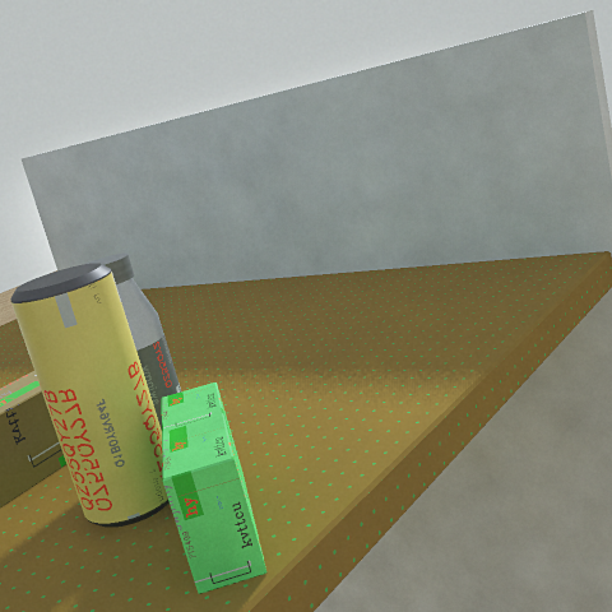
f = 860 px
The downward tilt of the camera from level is 14°.
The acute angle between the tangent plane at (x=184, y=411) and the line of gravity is 90°.
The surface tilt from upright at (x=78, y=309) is 0°.
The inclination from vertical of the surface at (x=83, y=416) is 0°.
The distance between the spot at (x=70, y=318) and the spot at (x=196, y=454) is 10 centimeters.
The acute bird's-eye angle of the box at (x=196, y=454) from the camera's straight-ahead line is 6°.
